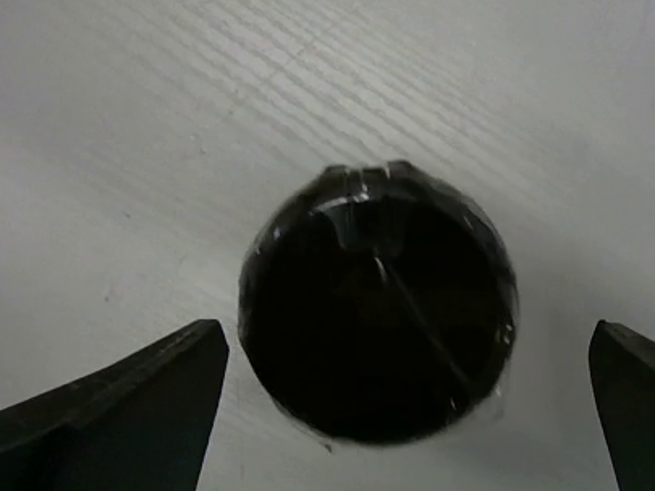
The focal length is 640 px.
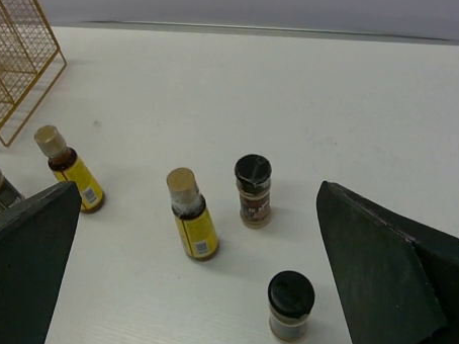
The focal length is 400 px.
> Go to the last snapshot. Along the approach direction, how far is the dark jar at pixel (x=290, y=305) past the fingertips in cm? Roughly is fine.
3cm
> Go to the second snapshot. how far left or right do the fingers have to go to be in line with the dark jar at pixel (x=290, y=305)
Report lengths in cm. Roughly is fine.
Right 8cm
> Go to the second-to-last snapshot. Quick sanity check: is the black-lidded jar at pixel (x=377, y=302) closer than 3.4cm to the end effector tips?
No
